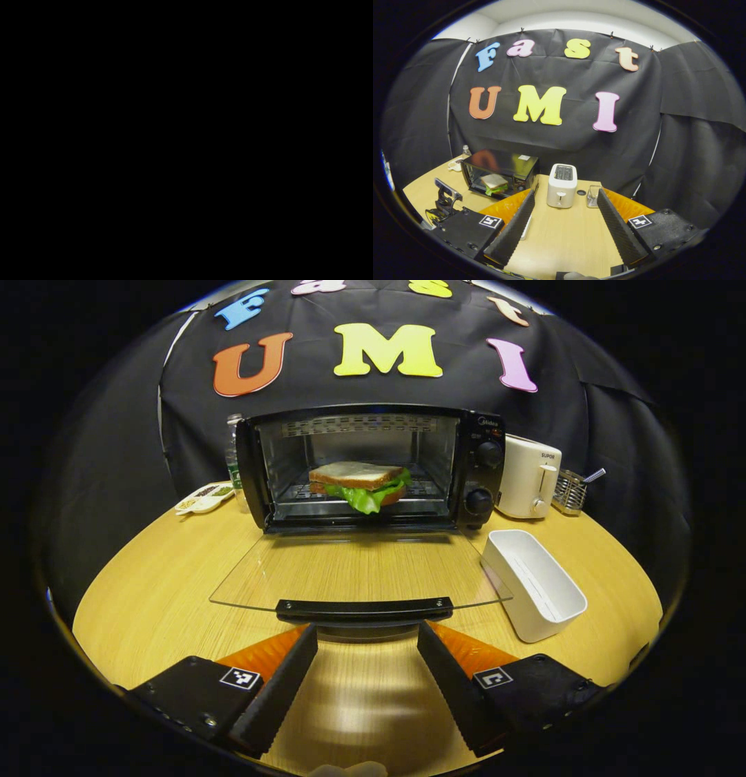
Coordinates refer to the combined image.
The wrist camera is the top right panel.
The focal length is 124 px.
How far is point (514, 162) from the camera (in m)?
0.507
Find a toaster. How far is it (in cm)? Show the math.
Position in the image: (562, 186)
Edge pixels: (548, 184), (576, 187)
Span in pixels = √((576 − 548)² + (187 − 184)²) = 28 px
Physical span ≈ 11.0 cm
Distance from the camera = focal length × physical span / span in pixels = 124 × 11.0 / 28 = 48.7 cm
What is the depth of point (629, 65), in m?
0.657
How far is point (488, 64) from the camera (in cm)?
69.4
